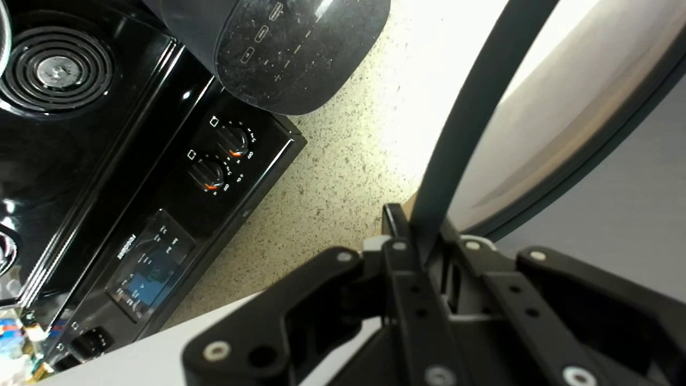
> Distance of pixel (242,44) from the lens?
Approximately 48.7 cm.
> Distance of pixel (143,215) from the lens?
Approximately 72.4 cm.
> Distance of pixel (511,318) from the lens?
Approximately 8.7 cm.
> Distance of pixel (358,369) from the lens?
Approximately 8.1 cm.
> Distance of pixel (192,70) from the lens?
Approximately 70.0 cm.
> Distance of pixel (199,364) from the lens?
Approximately 7.9 cm.
